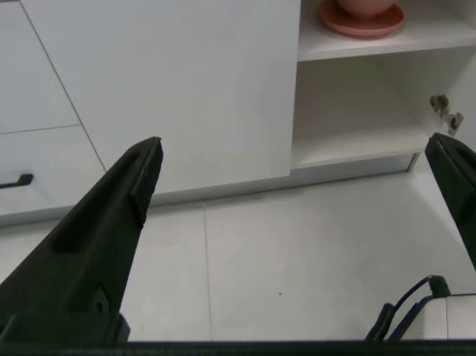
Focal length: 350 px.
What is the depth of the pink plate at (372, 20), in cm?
67.9
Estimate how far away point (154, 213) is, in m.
0.889
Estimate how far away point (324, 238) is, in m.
0.848
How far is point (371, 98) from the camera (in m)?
1.002
